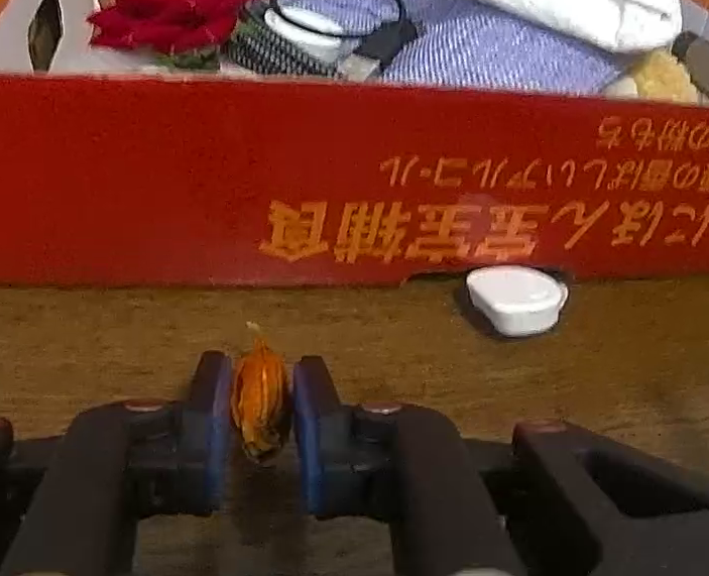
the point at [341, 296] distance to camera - 9 inches
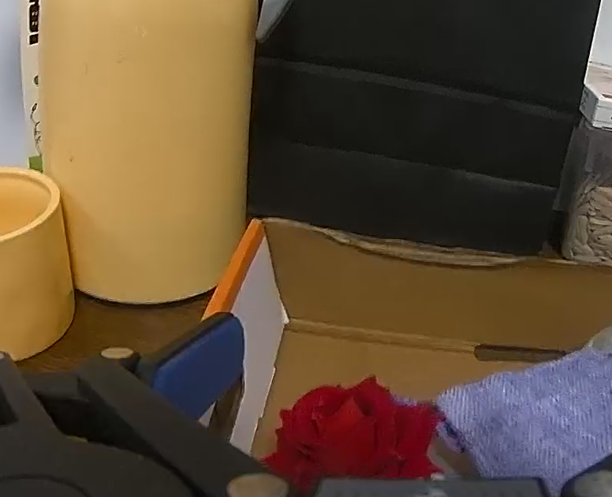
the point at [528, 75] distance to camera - 15 inches
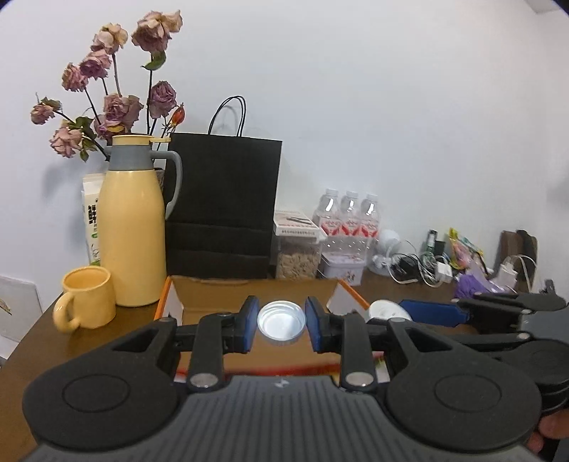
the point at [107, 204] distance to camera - 15 inches
